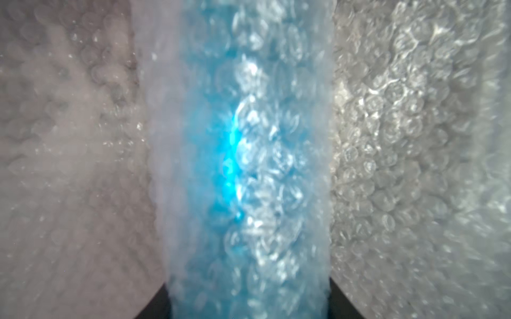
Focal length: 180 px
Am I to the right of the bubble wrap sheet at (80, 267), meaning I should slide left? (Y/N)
Y.
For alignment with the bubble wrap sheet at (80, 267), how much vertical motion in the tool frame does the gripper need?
The bubble wrap sheet at (80, 267) is 3.6 centimetres down.
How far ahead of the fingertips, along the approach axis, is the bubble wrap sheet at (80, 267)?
Around 2.0 centimetres forward.
